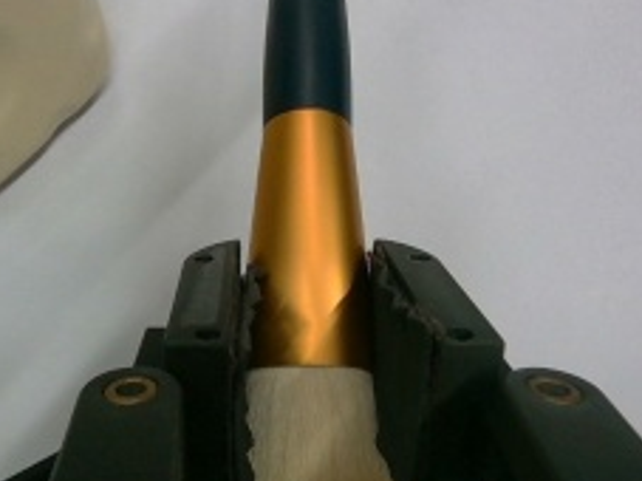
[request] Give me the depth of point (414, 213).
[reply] Around 196 millimetres
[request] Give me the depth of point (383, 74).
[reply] Around 214 millimetres
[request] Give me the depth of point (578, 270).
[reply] Around 193 millimetres
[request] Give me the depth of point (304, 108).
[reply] Around 117 millimetres
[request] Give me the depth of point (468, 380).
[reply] Around 77 millimetres
